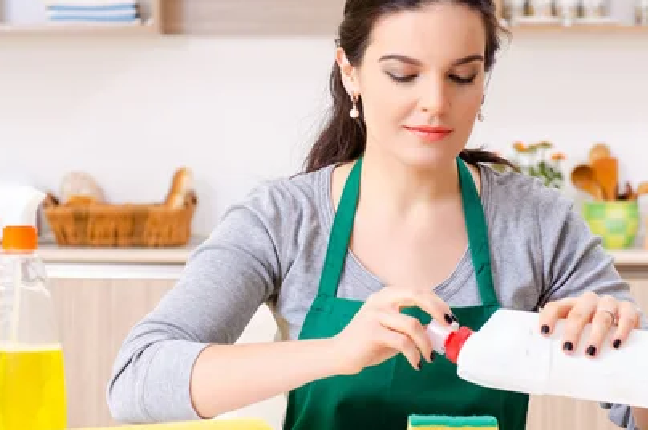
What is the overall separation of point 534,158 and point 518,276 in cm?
229

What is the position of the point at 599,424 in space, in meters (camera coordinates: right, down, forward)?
(0.76, 0.58, 3.70)

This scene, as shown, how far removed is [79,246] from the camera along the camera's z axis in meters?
3.94

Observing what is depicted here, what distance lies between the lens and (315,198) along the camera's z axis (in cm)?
204

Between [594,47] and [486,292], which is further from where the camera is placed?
[594,47]

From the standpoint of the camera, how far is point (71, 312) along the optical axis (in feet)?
12.3

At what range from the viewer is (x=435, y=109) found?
1.79 m

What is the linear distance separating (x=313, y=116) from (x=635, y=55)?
105 cm

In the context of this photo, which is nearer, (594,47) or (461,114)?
(461,114)

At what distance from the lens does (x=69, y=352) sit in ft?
12.3

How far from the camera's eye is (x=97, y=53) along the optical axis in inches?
169

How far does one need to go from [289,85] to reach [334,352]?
286cm

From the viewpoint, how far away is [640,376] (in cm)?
140

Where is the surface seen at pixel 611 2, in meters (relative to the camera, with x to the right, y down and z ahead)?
(0.91, -0.68, 4.29)

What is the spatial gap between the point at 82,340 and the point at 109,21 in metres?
0.99

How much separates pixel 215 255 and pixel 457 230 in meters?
0.37

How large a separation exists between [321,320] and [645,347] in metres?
0.64

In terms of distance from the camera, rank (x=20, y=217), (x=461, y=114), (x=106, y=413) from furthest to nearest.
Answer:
(x=106, y=413), (x=461, y=114), (x=20, y=217)

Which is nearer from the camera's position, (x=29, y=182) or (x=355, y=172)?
(x=355, y=172)

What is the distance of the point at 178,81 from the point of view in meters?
4.31

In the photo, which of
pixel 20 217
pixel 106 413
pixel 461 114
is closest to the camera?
pixel 20 217

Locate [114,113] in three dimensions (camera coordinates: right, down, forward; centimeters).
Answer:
(-67, -33, 431)

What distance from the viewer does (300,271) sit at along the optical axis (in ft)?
6.52
